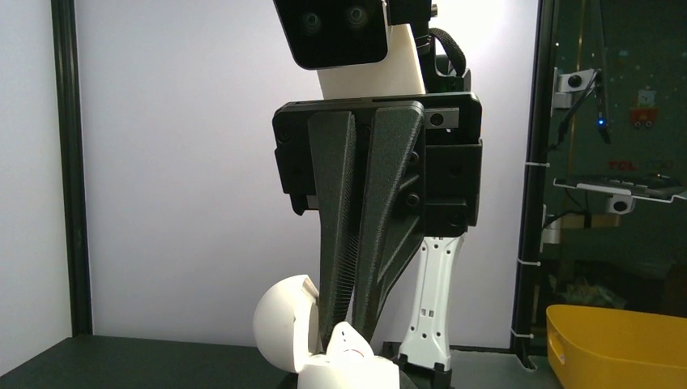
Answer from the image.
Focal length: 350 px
The spot at pixel (46,290): how much farther than the spot at pixel (285,114)? Give it in cm. Use a full sentence.
Answer: The additional distance from the camera to the spot at pixel (46,290), beyond the spot at pixel (285,114), is 57.3 cm.
Could you estimate how far the spot at pixel (461,119) is from the camera? Give it in cm. Use a full sentence.
Answer: The spot at pixel (461,119) is at a depth of 16.2 cm.
When you look at this picture and think about how far things are from the camera, which would you say is nearer, the spot at pixel (213,104) or the spot at pixel (619,61)? Use a full sentence.
Answer: In the depth comparison of the spot at pixel (213,104) and the spot at pixel (619,61), the closer one is the spot at pixel (213,104).
Report the depth value at the spot at pixel (633,28). Give it in cm. Use a full sentence.
Answer: Seen from the camera, the spot at pixel (633,28) lies at a depth of 152.7 cm.
Estimate depth: the spot at pixel (462,96). Give it in cm. Use a full sentence.
Answer: From the look of it, the spot at pixel (462,96) is 16.0 cm from the camera.
